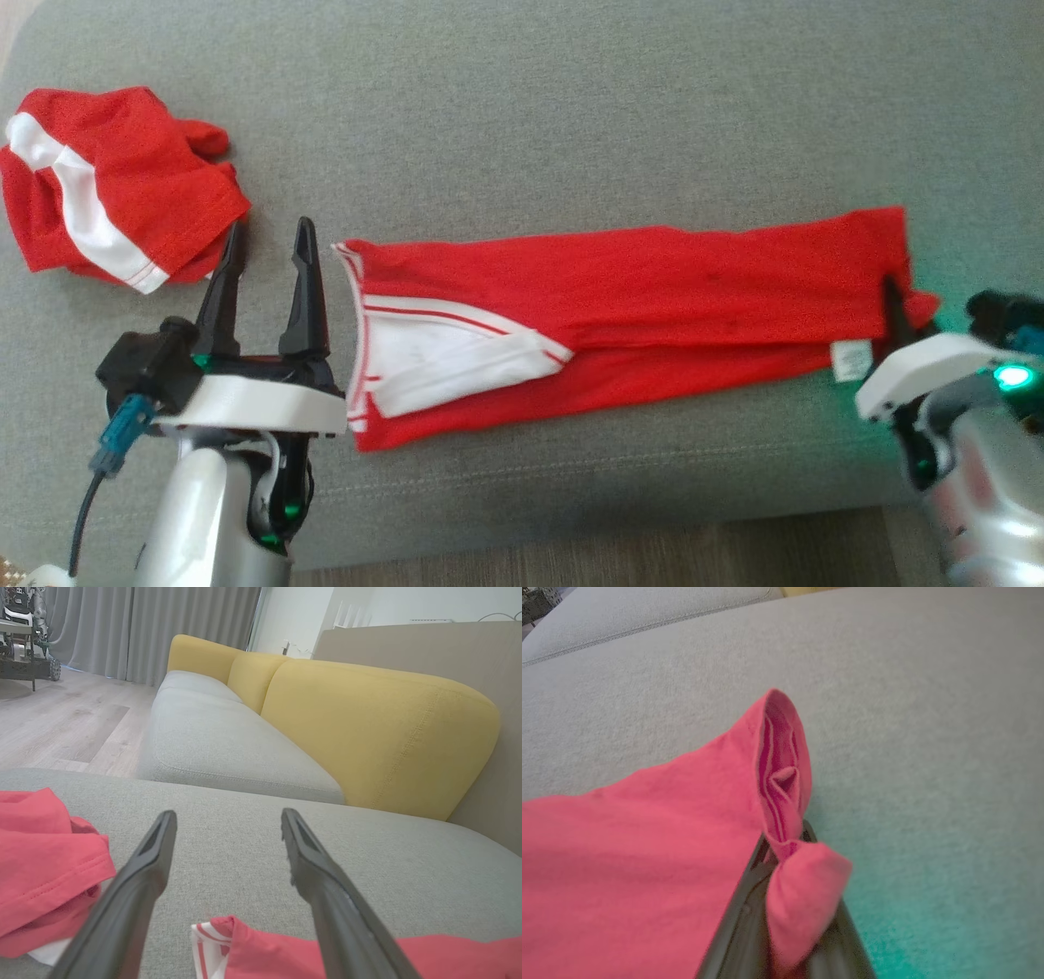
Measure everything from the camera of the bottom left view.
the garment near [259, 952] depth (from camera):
17.3cm.
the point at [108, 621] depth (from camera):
287.2cm.
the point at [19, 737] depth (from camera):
112.4cm.
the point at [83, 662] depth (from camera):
296.6cm.
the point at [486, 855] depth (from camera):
53.4cm.
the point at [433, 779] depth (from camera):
74.4cm.
